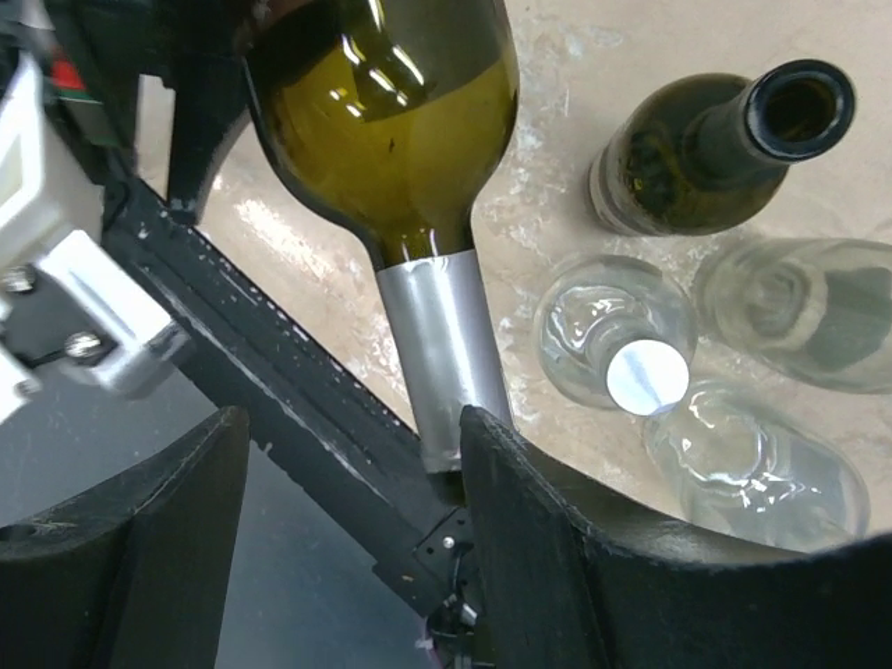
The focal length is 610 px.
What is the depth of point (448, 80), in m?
0.144
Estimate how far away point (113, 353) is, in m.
0.136
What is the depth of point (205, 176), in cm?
19.7
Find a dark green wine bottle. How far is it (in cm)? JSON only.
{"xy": [700, 154], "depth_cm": 24.0}
